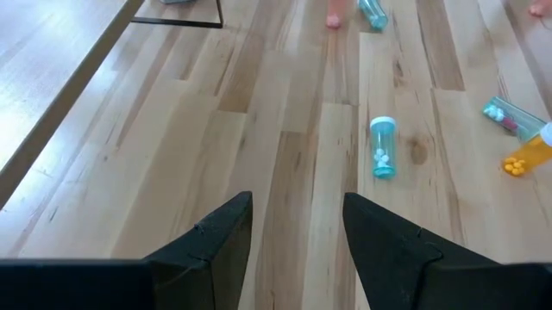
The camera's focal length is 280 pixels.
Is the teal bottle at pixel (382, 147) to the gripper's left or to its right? The teal bottle at pixel (382, 147)? right.
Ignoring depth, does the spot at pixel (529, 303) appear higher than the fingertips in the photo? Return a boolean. False.
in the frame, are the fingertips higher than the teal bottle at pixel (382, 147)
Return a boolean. False.
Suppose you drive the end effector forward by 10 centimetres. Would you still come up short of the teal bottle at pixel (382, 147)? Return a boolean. True
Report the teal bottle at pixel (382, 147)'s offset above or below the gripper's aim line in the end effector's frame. Shift 3.6 centimetres down.
